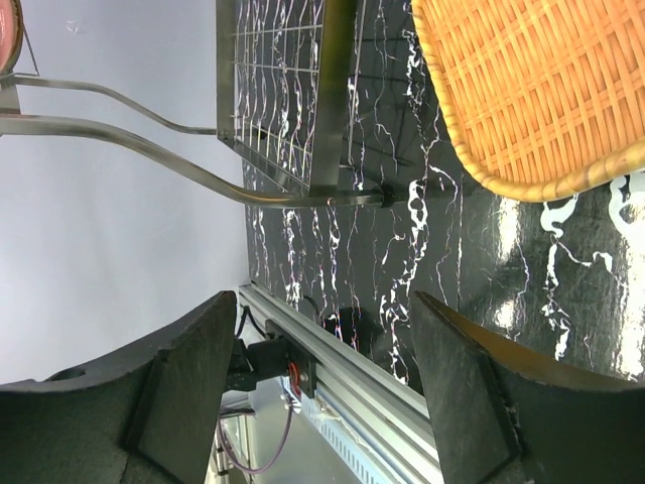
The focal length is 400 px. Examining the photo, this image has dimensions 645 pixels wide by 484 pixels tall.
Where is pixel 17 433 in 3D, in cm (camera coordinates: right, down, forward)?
(-3.8, 2.3, 4.8)

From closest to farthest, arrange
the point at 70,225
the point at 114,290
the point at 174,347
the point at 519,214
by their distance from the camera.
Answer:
1. the point at 174,347
2. the point at 519,214
3. the point at 70,225
4. the point at 114,290

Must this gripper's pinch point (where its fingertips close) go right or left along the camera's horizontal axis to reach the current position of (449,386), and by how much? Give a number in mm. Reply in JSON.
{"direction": "right", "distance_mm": 33}

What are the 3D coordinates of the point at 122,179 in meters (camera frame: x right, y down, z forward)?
(-0.411, -0.134, 0.790)

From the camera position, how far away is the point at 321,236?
0.526 metres

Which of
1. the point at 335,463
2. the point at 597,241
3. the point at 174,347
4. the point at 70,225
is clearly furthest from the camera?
the point at 70,225

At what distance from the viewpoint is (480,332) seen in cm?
9.8

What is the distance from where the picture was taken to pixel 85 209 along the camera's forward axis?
0.767m

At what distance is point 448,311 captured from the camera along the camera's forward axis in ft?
0.385

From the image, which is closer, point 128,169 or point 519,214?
point 519,214

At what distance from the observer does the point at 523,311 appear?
267 millimetres

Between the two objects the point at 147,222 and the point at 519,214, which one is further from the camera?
the point at 147,222

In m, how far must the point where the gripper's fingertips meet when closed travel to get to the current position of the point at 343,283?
0.340

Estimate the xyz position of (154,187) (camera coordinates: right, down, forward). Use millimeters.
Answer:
(-358, -124, 820)

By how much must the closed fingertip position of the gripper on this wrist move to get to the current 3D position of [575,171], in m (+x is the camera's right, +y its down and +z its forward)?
(0.116, -0.054, 0.030)

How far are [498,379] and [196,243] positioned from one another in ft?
2.850

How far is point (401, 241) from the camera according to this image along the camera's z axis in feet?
1.241

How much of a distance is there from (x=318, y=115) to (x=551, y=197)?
0.208m

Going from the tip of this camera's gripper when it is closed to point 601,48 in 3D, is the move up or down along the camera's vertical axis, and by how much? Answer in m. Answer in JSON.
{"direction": "up", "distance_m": 0.109}

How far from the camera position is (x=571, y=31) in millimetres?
189

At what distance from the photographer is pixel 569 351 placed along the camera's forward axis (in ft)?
0.793

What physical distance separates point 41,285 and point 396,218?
2.395ft

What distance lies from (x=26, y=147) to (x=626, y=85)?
0.872 metres

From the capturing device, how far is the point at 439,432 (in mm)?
111

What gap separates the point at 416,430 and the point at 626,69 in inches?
13.36

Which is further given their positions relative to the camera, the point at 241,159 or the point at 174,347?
the point at 241,159

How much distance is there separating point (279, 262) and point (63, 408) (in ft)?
2.066
